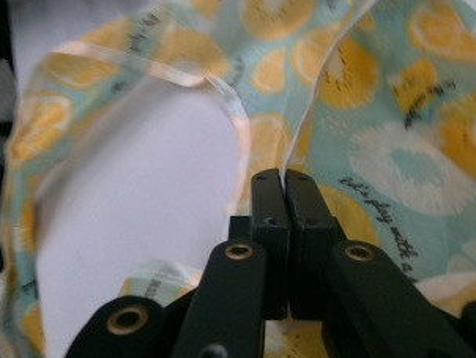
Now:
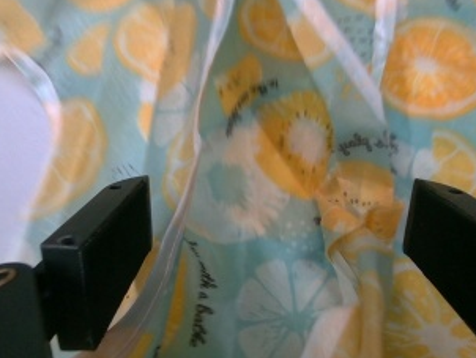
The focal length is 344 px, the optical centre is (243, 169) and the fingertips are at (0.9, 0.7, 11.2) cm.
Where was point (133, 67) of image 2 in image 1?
[310, 82]
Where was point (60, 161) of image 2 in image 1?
[257, 164]
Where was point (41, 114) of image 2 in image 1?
[231, 128]
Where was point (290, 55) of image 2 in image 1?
[467, 57]
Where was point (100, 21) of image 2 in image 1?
[275, 48]
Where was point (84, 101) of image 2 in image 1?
[273, 114]
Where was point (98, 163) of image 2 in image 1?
[290, 163]
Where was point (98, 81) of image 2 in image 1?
[283, 96]
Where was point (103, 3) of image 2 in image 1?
[276, 33]
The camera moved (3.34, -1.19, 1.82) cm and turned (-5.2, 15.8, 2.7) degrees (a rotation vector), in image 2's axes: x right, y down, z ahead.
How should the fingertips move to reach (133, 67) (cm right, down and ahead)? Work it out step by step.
Same point in image 1: (310, 82)
Lens distortion: small
With the camera's turn undone = (310, 82) rotated by (5.2, -15.8, -2.7) degrees = (210, 48)
Disparity in x = 210 - 133 = 77 px
Pixels from centre = 210 - 243 = -33 px
Depth = (focal length × move right - pixels from centre × move ahead) / disparity = (344 × 3.34 - (-33) × 1.82) / 77 = (1148.96 - (-60.06)) / 77 = 1209.02 / 77 = 15.7 cm
Right of the camera = (x - centre x) × depth / focal length = (133 - 243) × 15.7 / 344 = -5.0 cm
Down from the camera = (y - centre y) × depth / focal length = (67 - 169) × 15.7 / 344 = -4.7 cm
Offset = (right, down, depth) - fingertips = (-5.0, -4.7, 15.7) - (0.9, 0.7, 11.2) = (-5.9, -5.4, 4.5) cm
Between the fingers? no
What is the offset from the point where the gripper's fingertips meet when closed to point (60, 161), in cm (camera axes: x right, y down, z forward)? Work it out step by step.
Same point in image 1: (257, 164)
Lens distortion: small
With the camera's turn undone = (257, 164) rotated by (5.2, -15.8, -2.7) degrees = (159, 134)
Disparity in x = 159 - 60 = 99 px
Pixels from centre = 159 - 243 = -84 px
Depth = (focal length × move right - pixels from centre × move ahead) / disparity = (344 × 3.34 - (-84) × 1.82) / 99 = (1148.96 - (-152.88)) / 99 = 1301.84 / 99 = 13.1 cm
Right of the camera = (x - centre x) × depth / focal length = (60 - 243) × 13.1 / 344 = -7.0 cm
Down from the camera = (y - centre y) × depth / focal length = (161 - 169) × 13.1 / 344 = -0.3 cm
Offset = (right, down, depth) - fingertips = (-7.0, -0.3, 13.1) - (0.9, 0.7, 11.2) = (-7.9, -1.0, 1.9) cm
Between the fingers? no
